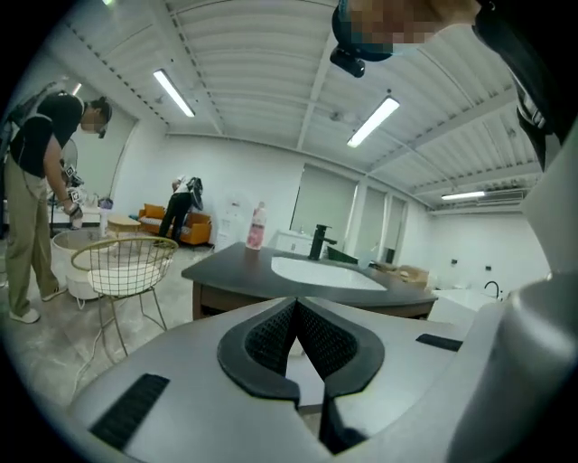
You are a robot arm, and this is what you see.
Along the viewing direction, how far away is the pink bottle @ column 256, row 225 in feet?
1.9 ft.
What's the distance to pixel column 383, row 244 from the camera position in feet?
11.4 ft.
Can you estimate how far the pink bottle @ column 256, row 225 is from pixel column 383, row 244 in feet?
13.2 ft.
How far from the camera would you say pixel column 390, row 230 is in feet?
11.6 ft.
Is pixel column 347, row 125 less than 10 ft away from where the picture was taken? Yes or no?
Yes.
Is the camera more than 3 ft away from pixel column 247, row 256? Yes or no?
No.
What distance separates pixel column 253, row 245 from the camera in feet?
1.9 ft.
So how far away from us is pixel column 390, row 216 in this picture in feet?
11.5 ft.
